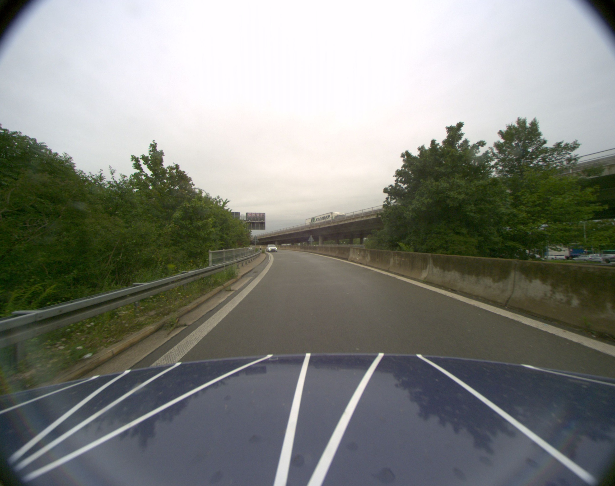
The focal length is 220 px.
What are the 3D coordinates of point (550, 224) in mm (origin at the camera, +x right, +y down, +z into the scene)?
(12621, -1069, 11282)

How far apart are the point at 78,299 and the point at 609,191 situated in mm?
30147

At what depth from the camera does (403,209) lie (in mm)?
11897

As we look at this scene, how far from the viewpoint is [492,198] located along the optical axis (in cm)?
924

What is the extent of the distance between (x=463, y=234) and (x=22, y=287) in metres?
13.7

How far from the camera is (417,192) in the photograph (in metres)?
11.4

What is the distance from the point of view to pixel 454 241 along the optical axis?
936 cm

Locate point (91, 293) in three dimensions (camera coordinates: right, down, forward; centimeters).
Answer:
(-625, 138, 623)

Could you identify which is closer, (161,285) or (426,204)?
(161,285)

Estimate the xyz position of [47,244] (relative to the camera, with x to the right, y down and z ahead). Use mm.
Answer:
(-6260, -22, 5178)

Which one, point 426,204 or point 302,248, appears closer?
point 426,204

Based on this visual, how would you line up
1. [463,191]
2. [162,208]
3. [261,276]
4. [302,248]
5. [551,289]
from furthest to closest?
[302,248]
[162,208]
[261,276]
[463,191]
[551,289]

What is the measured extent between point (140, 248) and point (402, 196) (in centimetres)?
1327

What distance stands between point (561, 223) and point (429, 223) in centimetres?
579

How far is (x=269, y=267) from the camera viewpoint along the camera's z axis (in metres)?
15.4

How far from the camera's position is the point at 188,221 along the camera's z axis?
13017 mm

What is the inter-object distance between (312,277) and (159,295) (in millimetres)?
6907

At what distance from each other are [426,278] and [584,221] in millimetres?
9220

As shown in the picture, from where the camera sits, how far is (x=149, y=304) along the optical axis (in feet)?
15.1

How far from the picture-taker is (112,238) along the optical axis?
752 centimetres

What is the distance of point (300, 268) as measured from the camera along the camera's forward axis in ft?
45.7

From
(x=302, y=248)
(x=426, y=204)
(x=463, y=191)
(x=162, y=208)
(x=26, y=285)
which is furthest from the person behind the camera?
(x=302, y=248)

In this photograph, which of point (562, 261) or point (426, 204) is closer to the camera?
point (426, 204)
